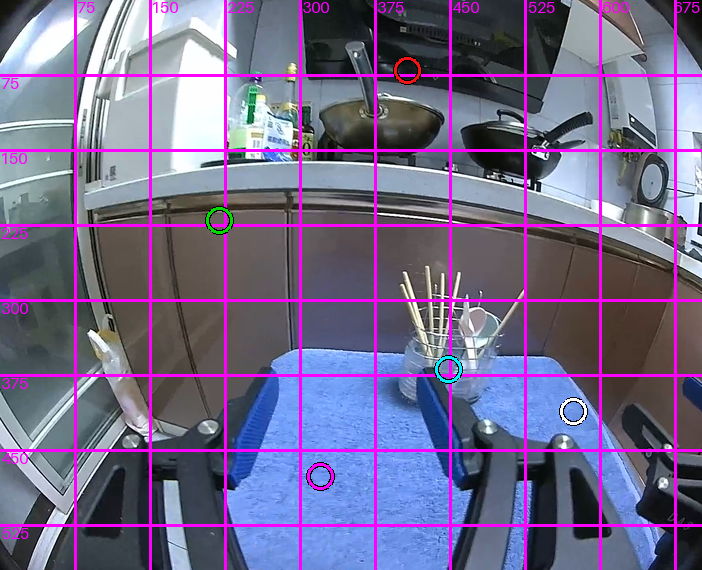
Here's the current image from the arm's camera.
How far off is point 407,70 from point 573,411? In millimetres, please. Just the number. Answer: 1048
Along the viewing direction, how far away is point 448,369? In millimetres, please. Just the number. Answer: 375
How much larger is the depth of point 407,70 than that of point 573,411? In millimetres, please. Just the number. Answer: 395
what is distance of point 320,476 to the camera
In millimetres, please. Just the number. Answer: 271
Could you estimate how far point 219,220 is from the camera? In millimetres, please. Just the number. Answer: 452
